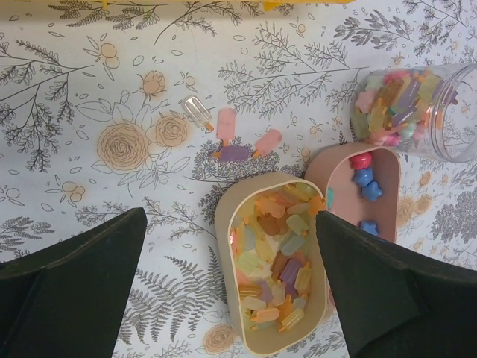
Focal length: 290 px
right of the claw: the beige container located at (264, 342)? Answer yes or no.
yes
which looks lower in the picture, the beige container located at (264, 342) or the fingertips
the beige container located at (264, 342)
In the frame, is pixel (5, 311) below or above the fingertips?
below
